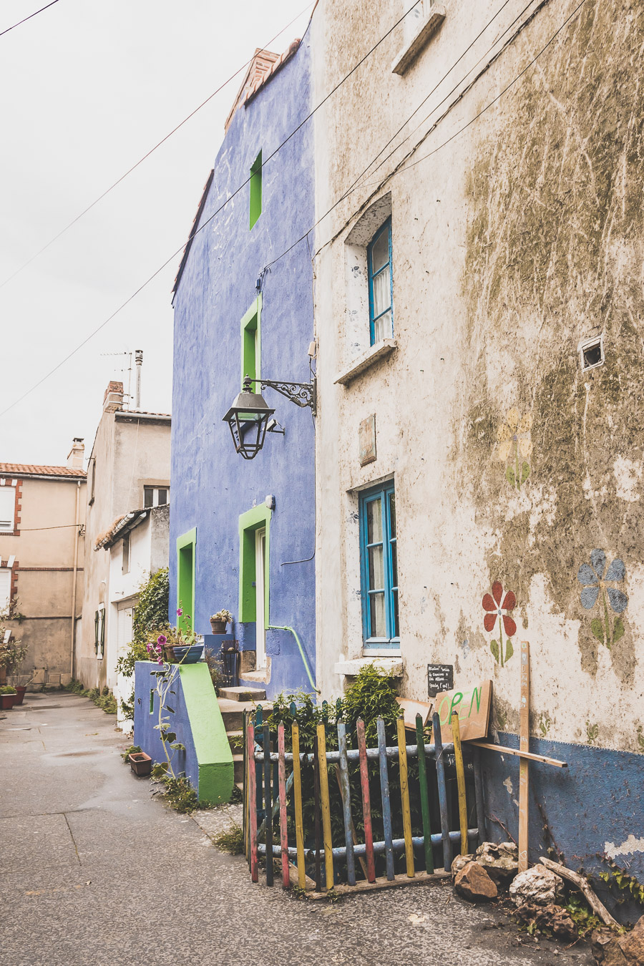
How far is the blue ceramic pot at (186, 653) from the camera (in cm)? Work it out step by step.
Edges: (173, 650), (204, 647)
True size ~ 33.7 cm
Size in pixels = sqrt((204 - 173)**2 + (650 - 647)**2) = 31 px
Focal length ~ 750 px
Distance = focal length * true size / size in pixels = 750 * 33.7 / 31 = 815.3 cm
